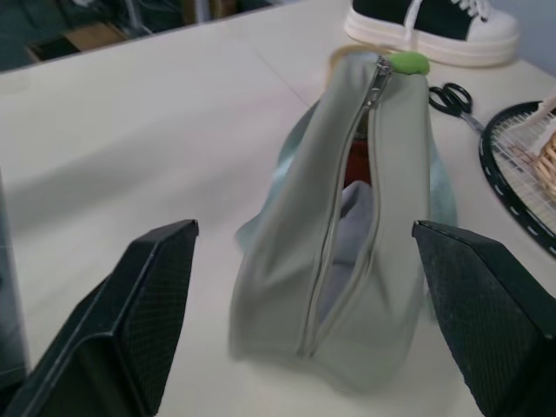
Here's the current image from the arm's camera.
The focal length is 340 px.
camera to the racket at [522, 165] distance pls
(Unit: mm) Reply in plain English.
Around 400 millimeters.
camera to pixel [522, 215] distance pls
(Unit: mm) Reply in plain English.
Around 354 millimeters.
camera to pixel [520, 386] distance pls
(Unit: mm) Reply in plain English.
Around 60 millimeters.
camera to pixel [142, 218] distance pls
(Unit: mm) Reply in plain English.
Around 354 millimeters.
